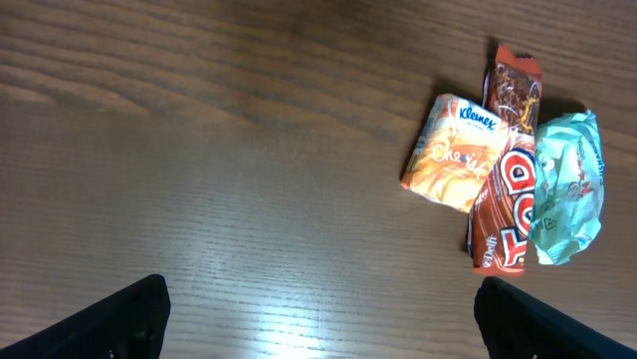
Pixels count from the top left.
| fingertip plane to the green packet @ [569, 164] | 6 inches |
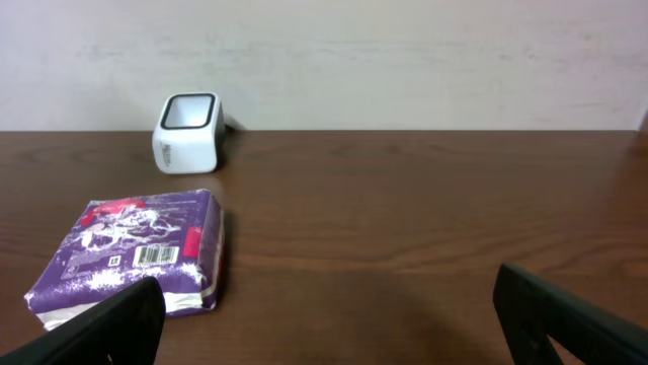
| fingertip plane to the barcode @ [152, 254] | 5 inches |
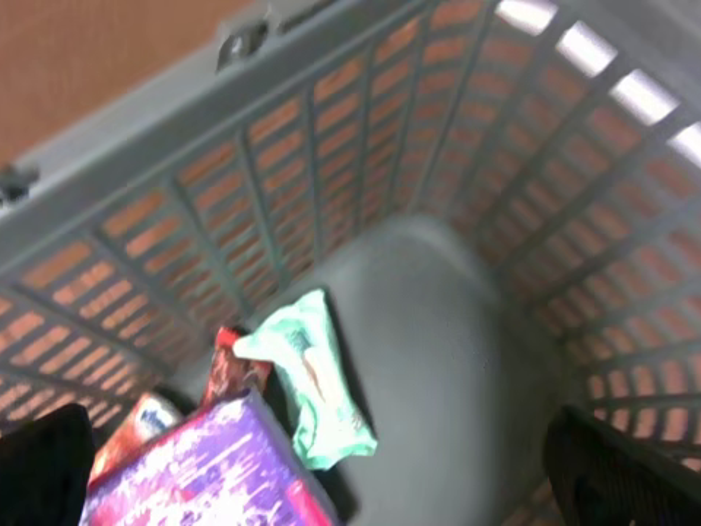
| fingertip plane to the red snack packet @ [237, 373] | 8 inches |
